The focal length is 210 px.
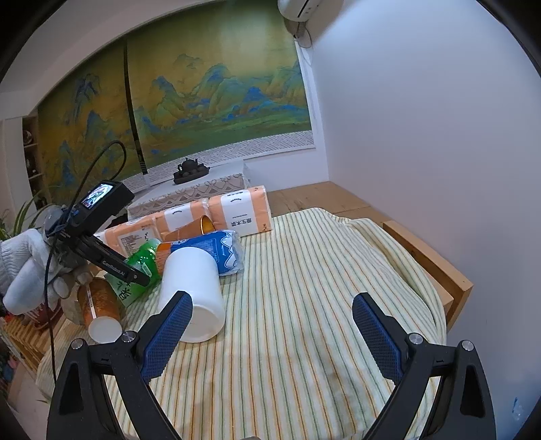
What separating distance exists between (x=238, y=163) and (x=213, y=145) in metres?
0.337

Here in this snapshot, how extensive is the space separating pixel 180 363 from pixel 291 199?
1442 mm

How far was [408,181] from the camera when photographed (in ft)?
2.606

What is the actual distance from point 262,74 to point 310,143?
738 mm

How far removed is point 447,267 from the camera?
0.790 ft

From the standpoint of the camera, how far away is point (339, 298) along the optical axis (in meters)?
0.226

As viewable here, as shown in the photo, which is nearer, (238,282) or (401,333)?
(401,333)

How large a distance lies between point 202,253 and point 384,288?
229 millimetres

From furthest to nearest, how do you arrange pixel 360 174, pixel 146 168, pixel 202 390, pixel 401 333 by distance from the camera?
pixel 146 168, pixel 360 174, pixel 202 390, pixel 401 333

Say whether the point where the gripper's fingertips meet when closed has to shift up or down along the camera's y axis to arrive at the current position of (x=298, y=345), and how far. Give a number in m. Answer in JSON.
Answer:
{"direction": "down", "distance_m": 0.071}

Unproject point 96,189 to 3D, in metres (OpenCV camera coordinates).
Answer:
(-0.251, -0.065, 0.216)

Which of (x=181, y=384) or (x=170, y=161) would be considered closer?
(x=181, y=384)

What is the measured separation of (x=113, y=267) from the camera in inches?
7.62

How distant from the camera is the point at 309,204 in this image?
138.0 centimetres

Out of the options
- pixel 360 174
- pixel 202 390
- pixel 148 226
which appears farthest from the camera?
pixel 360 174

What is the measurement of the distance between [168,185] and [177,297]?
4.552 feet

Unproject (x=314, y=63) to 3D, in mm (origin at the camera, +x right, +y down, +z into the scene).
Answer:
(349, -1395, 1241)

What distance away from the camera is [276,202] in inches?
60.06

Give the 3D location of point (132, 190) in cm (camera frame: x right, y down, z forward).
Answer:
(-126.6, -40.9, 156.8)

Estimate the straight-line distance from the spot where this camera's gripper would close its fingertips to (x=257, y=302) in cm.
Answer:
12.8

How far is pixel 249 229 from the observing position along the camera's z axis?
40.2cm

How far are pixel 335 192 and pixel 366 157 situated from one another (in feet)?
1.520

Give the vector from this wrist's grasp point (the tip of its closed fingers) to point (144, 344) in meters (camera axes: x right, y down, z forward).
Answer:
(-0.050, 0.006, -0.067)

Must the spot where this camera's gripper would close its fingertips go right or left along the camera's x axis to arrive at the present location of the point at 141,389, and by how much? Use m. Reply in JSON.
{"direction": "left", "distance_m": 0.040}

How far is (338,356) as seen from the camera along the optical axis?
6.32 inches

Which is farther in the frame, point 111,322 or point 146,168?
point 146,168

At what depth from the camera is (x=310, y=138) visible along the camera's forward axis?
1.641 m
